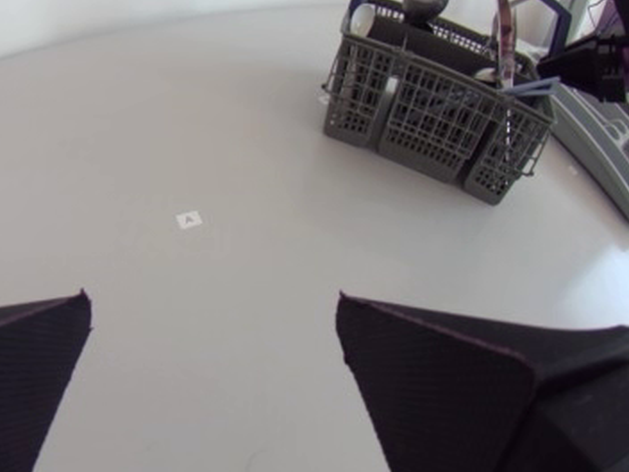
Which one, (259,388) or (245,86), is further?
(245,86)

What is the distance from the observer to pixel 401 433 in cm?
8.1

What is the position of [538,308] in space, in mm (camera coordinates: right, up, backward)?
(217, -70, -340)

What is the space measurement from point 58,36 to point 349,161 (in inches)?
17.62

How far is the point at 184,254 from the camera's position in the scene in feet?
0.968

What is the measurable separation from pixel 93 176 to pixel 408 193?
296 millimetres

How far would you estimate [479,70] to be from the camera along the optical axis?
1.221ft

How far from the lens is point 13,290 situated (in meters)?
0.237

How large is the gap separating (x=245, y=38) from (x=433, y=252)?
391mm

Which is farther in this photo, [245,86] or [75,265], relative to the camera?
[245,86]

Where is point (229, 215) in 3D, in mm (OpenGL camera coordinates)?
(-69, 17, -327)

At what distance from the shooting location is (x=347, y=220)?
351 mm

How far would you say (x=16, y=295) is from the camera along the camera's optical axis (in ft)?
0.773

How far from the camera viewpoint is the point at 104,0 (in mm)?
446

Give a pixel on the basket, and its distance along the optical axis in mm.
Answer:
(433, 97), 349 mm

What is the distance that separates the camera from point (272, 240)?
32.1 centimetres

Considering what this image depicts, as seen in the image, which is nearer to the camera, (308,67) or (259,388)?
(259,388)

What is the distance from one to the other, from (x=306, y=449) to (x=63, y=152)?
334 mm

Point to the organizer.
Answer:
(603, 142)
